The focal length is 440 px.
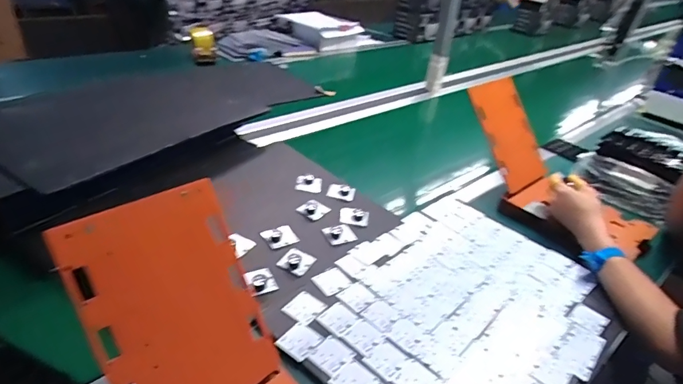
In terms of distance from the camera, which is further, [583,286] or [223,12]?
[223,12]

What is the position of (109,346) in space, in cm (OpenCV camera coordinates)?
(-21.6, 14.4, 40.5)

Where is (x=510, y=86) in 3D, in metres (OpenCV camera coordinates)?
(0.354, -0.222, 0.912)

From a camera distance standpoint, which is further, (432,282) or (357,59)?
(357,59)

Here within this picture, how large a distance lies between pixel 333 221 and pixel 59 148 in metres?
0.51

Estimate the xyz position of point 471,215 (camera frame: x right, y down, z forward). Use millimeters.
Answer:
(252, 45, 839)

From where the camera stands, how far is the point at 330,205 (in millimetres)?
838

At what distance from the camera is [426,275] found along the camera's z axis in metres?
0.70

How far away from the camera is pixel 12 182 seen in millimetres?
620

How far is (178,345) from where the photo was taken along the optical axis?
1.448ft

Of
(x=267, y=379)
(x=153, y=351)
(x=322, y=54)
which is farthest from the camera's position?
(x=322, y=54)

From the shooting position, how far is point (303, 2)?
257.8cm

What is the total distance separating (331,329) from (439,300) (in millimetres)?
176

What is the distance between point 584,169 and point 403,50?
104.4 cm

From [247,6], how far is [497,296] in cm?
218.7

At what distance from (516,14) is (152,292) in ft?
7.25

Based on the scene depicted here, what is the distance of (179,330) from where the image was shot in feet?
1.45

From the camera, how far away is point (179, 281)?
44.7cm

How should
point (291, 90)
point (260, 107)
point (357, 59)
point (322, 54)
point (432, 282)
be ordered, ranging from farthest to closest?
point (357, 59) → point (322, 54) → point (291, 90) → point (260, 107) → point (432, 282)

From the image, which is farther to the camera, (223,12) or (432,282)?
(223,12)

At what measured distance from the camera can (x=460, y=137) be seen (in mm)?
1501

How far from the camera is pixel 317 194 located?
86.8cm

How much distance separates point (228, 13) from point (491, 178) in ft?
6.40
